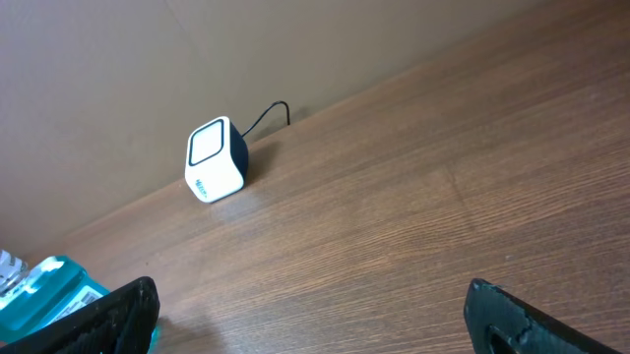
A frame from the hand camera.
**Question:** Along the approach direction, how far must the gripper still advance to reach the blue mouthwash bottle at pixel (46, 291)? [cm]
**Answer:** About 14.1 centimetres

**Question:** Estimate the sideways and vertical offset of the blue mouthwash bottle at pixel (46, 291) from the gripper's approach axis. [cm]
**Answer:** 23.8 centimetres to the left, 14.1 centimetres down

